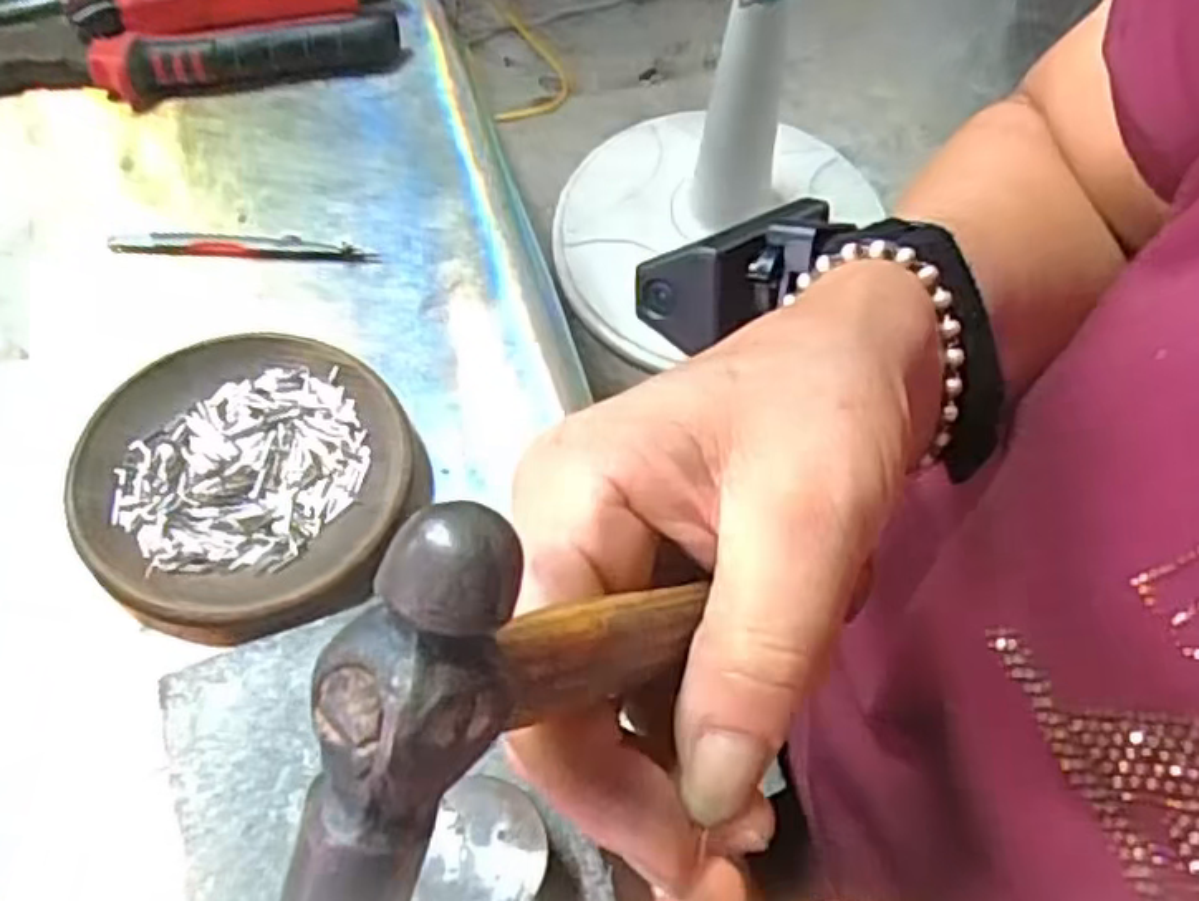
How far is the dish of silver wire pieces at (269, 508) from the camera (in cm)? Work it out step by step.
Opposite edges: (63, 494), (432, 494)
Real size across the view ≈ 13.0 cm
Size in the image = 432 − 63 = 369 px
Focal length ≈ 1010 px
Distance = focal length × real size / size in the image = 1010 × 13.0 / 369 = 35.6 cm
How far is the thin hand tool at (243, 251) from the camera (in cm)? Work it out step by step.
Opposite edges: (107, 242), (378, 254)
Real size across the view ≈ 11.2 cm
Size in the image = √((378 − 107)² + (254 − 242)²) = 271 px
Distance = focal length × real size / size in the image = 1010 × 11.2 / 271 = 41.7 cm
